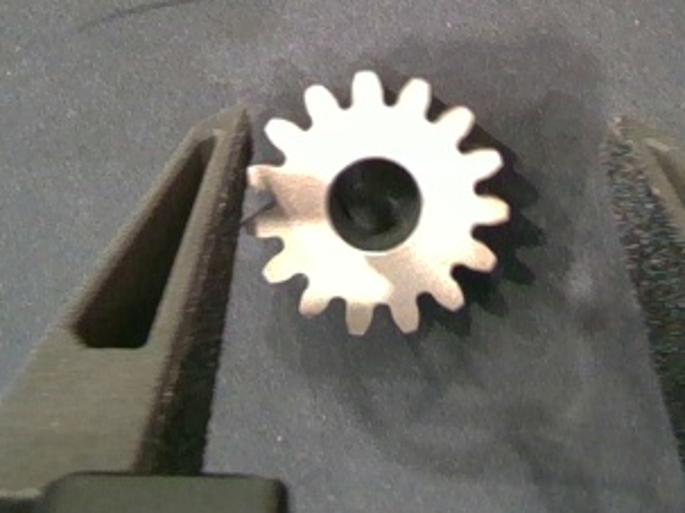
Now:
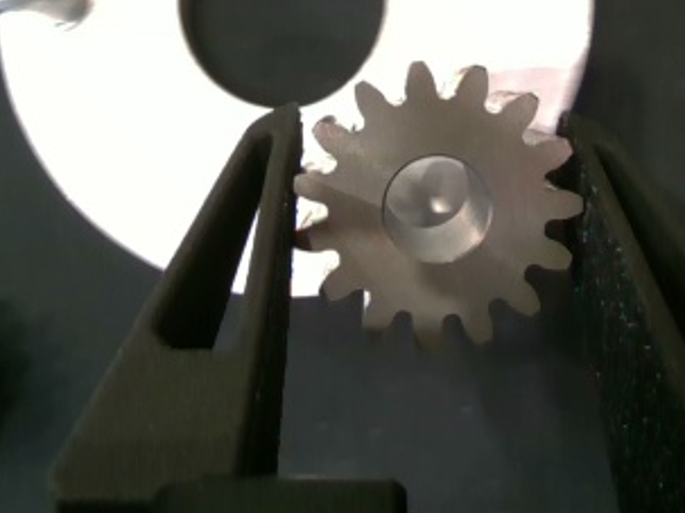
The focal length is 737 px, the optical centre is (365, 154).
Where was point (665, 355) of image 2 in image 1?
on the gripper
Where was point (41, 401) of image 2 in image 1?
out of view
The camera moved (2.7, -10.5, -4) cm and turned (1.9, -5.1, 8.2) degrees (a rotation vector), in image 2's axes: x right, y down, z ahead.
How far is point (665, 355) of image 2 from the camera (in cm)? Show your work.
In image 1: it moves with the camera, so can't triangulate
Depth by eye ≈ 7.7 cm
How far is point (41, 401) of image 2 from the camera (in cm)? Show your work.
In image 1: out of view, so can't triangulate
Depth by eye ≈ 18.4 cm
